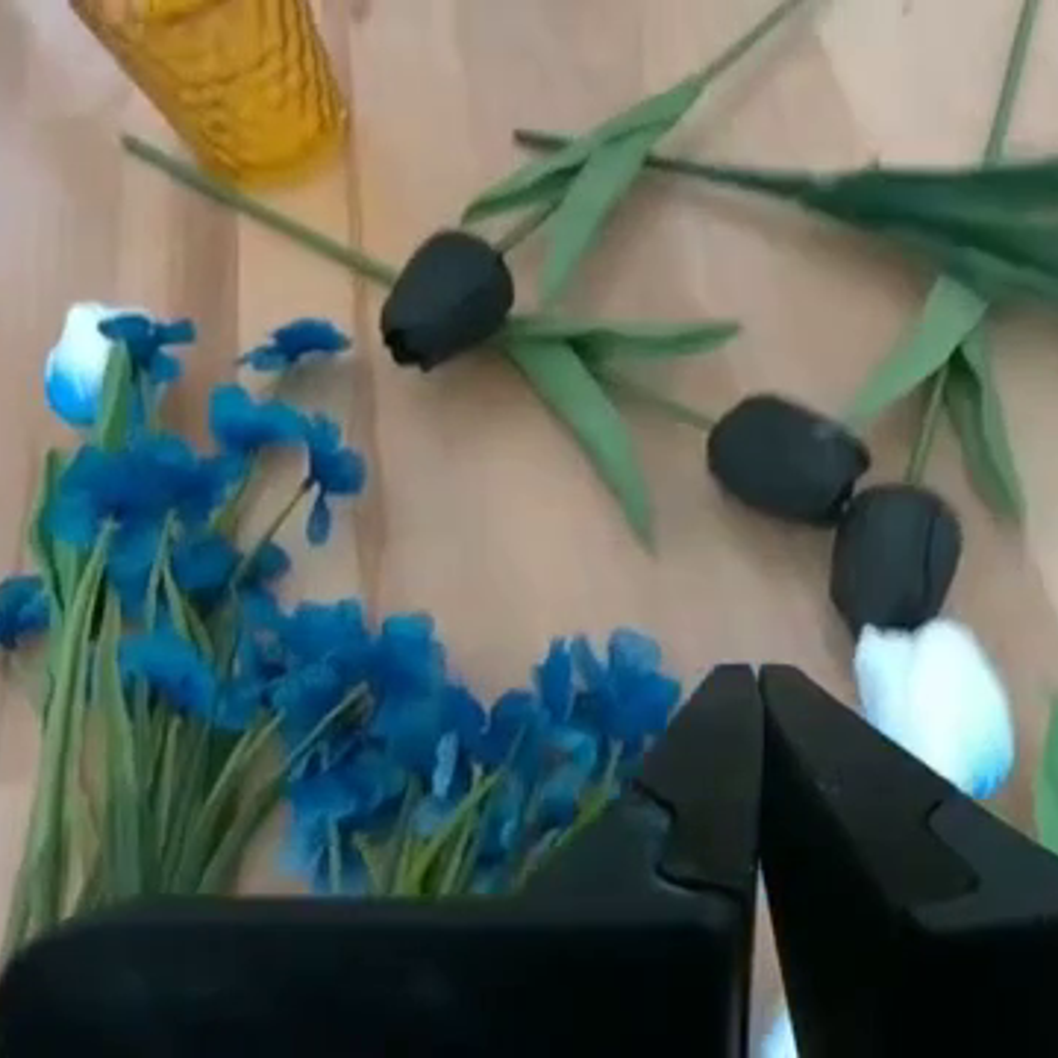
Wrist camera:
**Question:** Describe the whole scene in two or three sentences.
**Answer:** Artificial-looking flowers lie on a light wooden surface, with dark tulips toward the middle and right and bunches of blue flowers at the lower left. A few white tulips with blue tints are also visible, and an amber, ribbed, translucent object stands at the upper left. The black jaws of a gripper reach in from the bottom.

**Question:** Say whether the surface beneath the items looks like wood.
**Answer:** Yes, it looks like wood.

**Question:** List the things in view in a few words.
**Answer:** Dark tulips, blue flowers, white-and-blue tulips, amber ribbed object, wooden surface, black gripper

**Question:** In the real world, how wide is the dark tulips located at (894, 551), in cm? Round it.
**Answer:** 3 centimeters

